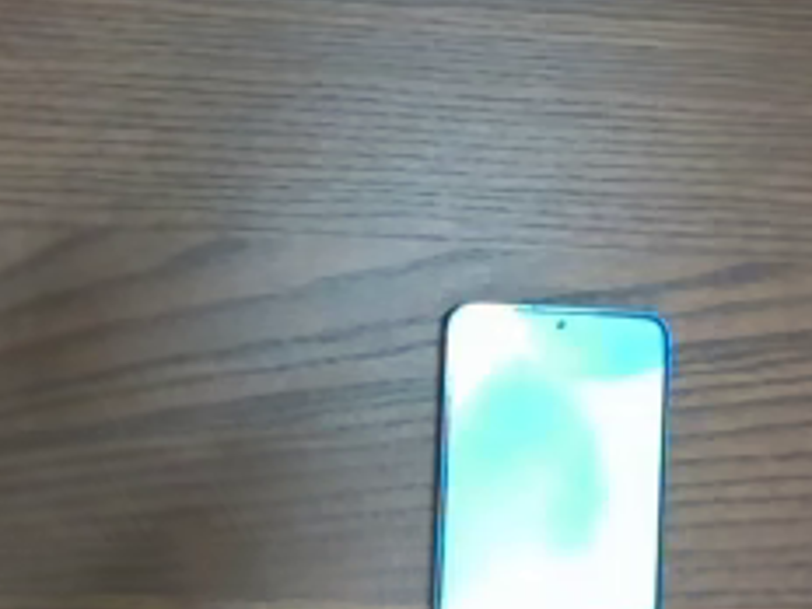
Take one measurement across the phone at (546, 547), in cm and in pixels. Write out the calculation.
True size ≈ 7.3 cm
Edges: (439, 543), (659, 552)
Apparent size = √((659 − 439)² + (552 − 543)²) = 220 px
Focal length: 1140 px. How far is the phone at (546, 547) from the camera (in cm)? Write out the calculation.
Depth = focal length × true size ÷ apparent size = 1140 × 7.3 ÷ 220 = 37.8 cm
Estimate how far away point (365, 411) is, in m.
0.379
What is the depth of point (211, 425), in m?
0.375
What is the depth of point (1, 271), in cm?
37.2
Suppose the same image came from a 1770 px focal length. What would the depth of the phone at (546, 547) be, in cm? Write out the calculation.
Depth = focal length × true size ÷ apparent size = 1770 × 7.3 ÷ 220 = 58.7 cm
